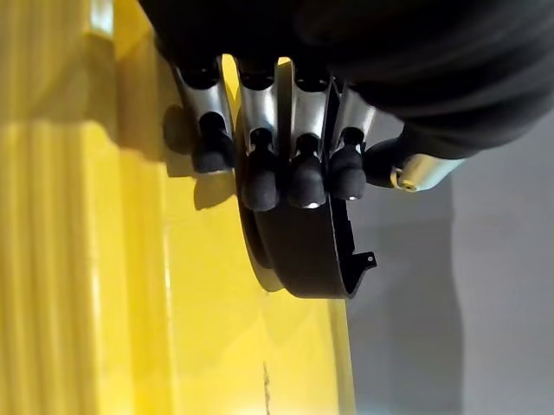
Q1. Estimate the camera's range to point <542, 339>. A rough figure will do. Answer in a sentence.
A1. The photo places point <542, 339> at a depth of 67 centimeters.

Q2. Of the two, point <500, 349> and point <91, 45>, which one is farther back? Answer in a sentence.
A2. Between point <500, 349> and point <91, 45>, the greater distance from the camera belongs to point <500, 349>.

Q3. Point <48, 226> is how far from the camera? A rough figure will do. Answer in a sentence.
A3. The distance between the lens and point <48, 226> is 8 centimeters.

Q4. Need to know the nearer one: point <465, 322> or point <73, 361>. Answer in a sentence.
A4. Between point <73, 361> and point <465, 322>, the nearer to the camera turns out to be point <73, 361>.

Q5. Quick check: how far is point <33, 272> from point <500, 349>? A rough figure will do. Answer in a sentence.
A5. distance from point <33, 272> to point <500, 349> is roughly 93 centimeters

